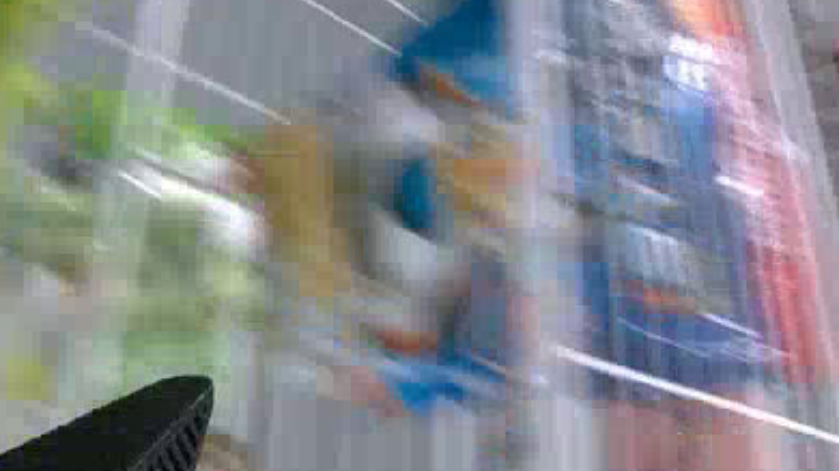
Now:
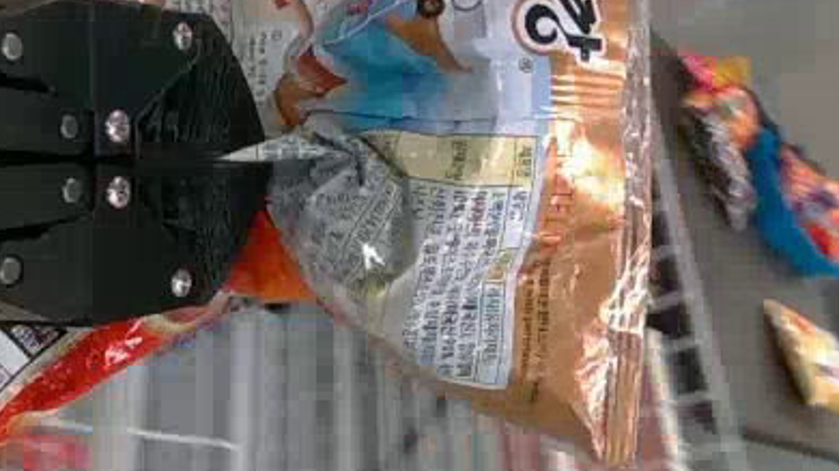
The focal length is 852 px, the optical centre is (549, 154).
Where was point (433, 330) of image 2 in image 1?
moved
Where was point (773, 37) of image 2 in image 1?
out of view
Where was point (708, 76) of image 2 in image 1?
out of view
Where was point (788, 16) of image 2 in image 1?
out of view
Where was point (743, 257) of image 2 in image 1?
out of view
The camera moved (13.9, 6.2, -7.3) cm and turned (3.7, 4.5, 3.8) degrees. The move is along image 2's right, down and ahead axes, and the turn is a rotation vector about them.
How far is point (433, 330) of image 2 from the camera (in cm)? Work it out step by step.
In image 1: it moved, so can't triangulate
Estimated depth ≈ 14.1 cm
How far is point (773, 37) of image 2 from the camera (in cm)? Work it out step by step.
In image 1: out of view, so can't triangulate
Estimated depth ≈ 186.4 cm
